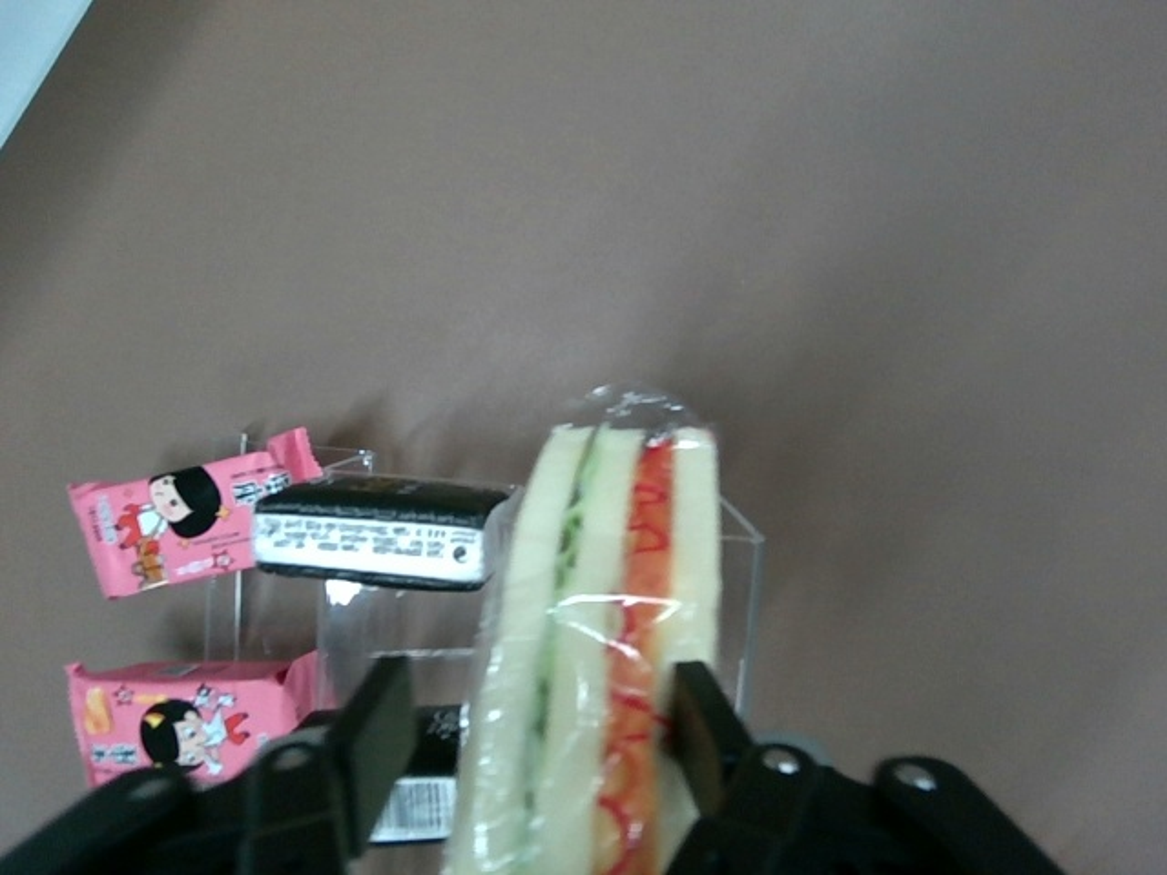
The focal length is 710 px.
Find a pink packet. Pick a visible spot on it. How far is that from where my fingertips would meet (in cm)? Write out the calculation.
Where the fingertips would meet: pixel (547, 679), depth ~ 15.5 cm
Pink packet: pixel (175, 527), depth ~ 30.4 cm
Ahead = object depth - fingertip depth = 30.4 - 15.5 = 14.9 cm
Right of the fingertips ~ -17.1 cm
Down from the fingertips ~ -1.4 cm
Distance = sqrt(ahead**2 + right**2 + down**2) = sqrt(14.9**2 + (-17.1)**2 + (-1.4)**2) = 22.7 cm
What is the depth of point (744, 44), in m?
0.34
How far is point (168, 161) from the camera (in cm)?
35.8
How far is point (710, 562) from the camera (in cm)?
16.4
